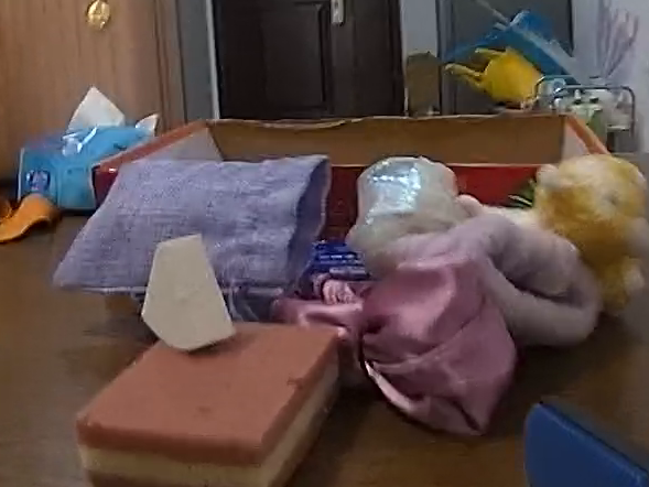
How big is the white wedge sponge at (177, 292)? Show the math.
True size: about 4.5 cm
Endpoints: (160, 243), (198, 350)
Size in pixels = sqrt((198 - 160)^2 + (350 - 243)^2) = 114 px
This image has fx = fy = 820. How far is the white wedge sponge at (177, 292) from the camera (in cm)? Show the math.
Distance = focal length * true size / size in pixels = 820 * 4.5 / 114 = 32.4 cm
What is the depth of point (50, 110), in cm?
81.6
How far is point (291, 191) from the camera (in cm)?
38.8
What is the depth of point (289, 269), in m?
0.37
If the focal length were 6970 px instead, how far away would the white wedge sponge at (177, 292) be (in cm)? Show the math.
Distance = focal length * true size / size in pixels = 6970 * 4.5 / 114 = 275.1 cm
